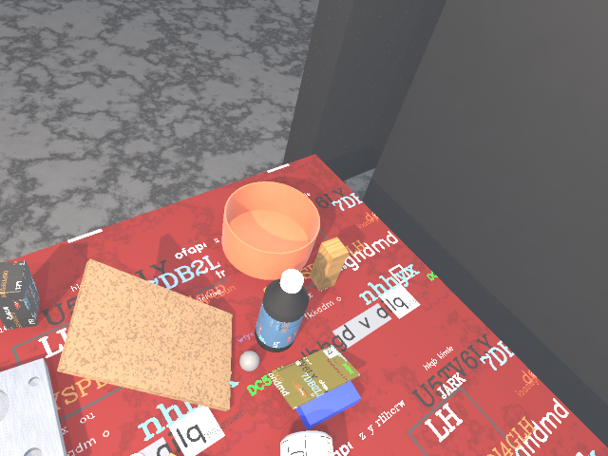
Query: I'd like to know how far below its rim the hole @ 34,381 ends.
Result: 0.5 cm
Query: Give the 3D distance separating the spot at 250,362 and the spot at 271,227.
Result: 27.8 cm
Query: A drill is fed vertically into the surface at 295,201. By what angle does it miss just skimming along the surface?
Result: 1°
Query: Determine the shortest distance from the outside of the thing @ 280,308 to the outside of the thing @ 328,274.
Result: 8.2 cm
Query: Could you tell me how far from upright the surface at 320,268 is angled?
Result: 0°
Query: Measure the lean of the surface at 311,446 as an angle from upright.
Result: 86°
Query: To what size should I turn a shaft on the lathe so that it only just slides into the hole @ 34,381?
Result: 1.2 cm
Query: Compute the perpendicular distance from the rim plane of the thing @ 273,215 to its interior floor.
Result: 7.1 cm
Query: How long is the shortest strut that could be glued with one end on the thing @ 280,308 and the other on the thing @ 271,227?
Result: 6.7 cm
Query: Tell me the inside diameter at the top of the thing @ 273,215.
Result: 15.7 cm
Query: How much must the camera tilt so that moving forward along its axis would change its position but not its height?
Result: 47°
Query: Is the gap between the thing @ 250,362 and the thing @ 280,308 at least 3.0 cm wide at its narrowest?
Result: no
